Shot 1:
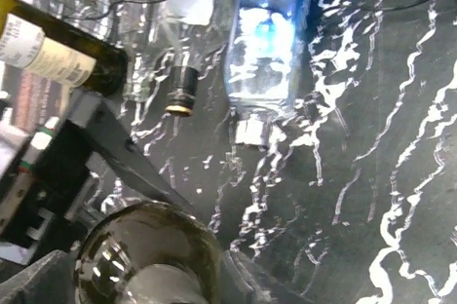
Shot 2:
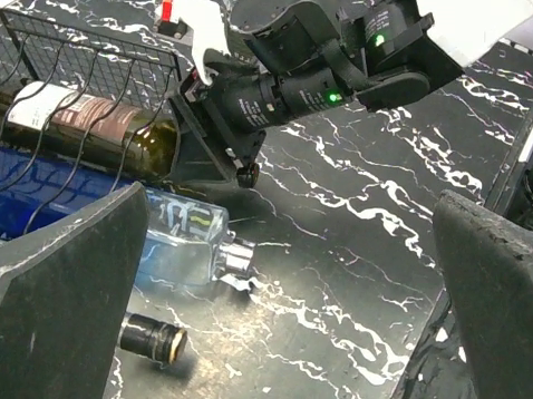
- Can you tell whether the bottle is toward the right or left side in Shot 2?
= left
